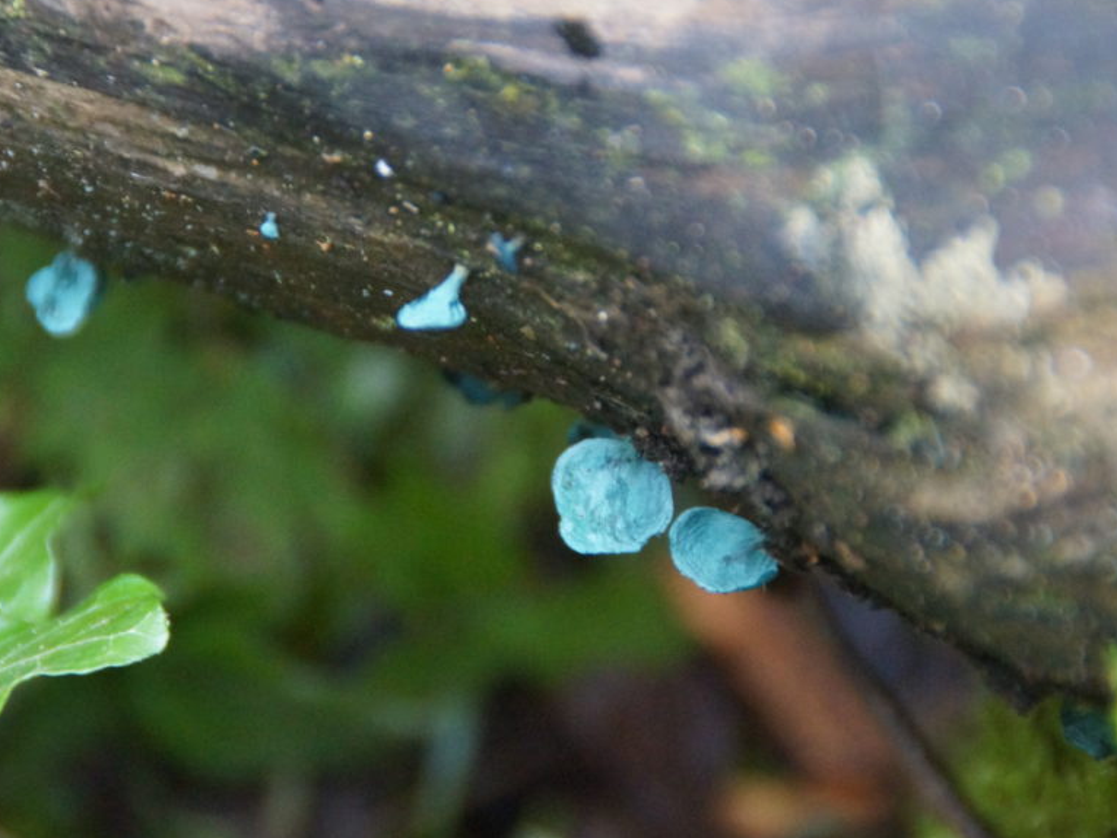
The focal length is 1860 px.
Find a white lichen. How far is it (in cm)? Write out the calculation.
Location: (889, 270)
Edges: (787, 213), (1030, 316)
Apparent span = sqrt((1030 - 787)^2 + (316 - 213)^2) = 264 px
True span ≈ 1.2 cm
Distance from the camera = focal length * true span / apparent span = 1860 * 1.2 / 264 = 8.5 cm
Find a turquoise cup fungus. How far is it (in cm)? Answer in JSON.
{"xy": [720, 551], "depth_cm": 9.7}
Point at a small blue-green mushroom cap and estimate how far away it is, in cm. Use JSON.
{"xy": [609, 497], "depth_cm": 9.8}
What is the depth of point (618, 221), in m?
0.09
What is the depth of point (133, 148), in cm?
10.2
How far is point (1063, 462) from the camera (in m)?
0.09
